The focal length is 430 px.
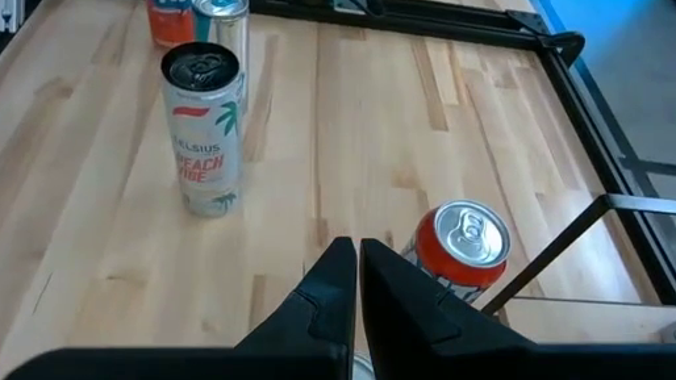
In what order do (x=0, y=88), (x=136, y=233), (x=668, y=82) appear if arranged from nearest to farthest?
(x=136, y=233) → (x=0, y=88) → (x=668, y=82)

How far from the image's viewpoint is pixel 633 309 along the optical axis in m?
0.370

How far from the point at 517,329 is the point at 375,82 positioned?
35.5cm

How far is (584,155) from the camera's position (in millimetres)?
552

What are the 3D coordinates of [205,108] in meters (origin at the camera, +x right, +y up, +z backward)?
(-0.092, 0.057, -0.296)

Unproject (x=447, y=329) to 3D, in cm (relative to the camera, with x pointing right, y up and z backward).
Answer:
(1.6, -2.0, -6.3)

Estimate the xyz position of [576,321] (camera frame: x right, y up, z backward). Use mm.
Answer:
(194, -107, -353)

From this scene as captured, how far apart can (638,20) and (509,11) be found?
2753 mm

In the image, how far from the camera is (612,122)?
2039 millimetres

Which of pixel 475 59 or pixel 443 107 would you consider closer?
pixel 443 107

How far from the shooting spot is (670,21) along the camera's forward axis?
283.2 centimetres

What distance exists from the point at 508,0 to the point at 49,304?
32.11 inches

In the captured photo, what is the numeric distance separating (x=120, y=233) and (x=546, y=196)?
452mm

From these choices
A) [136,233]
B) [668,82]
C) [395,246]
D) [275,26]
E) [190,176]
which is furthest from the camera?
[668,82]

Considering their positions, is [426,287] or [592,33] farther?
[592,33]

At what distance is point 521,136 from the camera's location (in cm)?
55.4

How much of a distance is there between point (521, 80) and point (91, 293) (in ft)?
1.981

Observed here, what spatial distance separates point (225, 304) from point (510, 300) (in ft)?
0.773

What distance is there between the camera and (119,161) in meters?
0.423

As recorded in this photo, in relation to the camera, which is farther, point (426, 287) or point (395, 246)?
point (395, 246)

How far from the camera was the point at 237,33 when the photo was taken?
39.5cm

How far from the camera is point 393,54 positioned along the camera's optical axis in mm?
617

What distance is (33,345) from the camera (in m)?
0.310
